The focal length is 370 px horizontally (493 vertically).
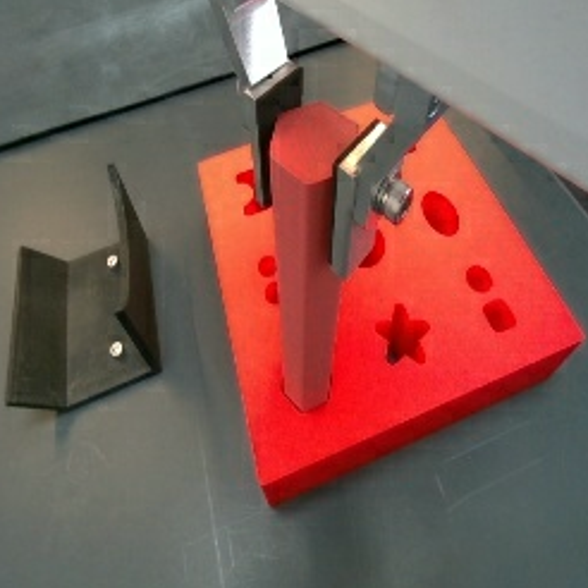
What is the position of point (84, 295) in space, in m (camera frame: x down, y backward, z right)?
(0.001, -0.341, -0.193)

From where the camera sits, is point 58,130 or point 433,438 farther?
point 58,130

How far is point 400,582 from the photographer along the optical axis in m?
0.24

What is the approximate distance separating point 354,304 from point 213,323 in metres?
0.13

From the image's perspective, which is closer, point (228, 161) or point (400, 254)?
point (400, 254)

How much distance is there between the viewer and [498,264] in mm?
278

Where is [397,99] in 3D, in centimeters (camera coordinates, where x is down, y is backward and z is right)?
(-4.0, -10.1, 2.8)

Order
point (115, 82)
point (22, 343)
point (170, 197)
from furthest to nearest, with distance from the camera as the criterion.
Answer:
1. point (115, 82)
2. point (170, 197)
3. point (22, 343)

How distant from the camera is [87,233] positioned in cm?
38.3

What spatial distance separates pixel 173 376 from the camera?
1.016 ft

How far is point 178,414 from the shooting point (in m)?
0.29

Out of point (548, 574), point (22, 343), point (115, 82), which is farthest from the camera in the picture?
point (115, 82)

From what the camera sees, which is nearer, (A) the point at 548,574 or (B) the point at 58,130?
(A) the point at 548,574

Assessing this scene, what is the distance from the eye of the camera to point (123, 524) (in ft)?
0.86

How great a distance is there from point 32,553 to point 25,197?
29.0 centimetres

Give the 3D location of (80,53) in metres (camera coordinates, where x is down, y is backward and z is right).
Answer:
(-0.219, -0.447, -0.259)

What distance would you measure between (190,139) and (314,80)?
6.50 inches

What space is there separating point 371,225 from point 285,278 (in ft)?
0.14

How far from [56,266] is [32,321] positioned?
55 mm

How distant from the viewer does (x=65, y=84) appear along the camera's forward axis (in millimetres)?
448

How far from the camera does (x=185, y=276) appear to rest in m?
0.35

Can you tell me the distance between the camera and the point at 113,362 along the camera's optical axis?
12.22 inches

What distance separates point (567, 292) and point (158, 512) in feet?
1.18
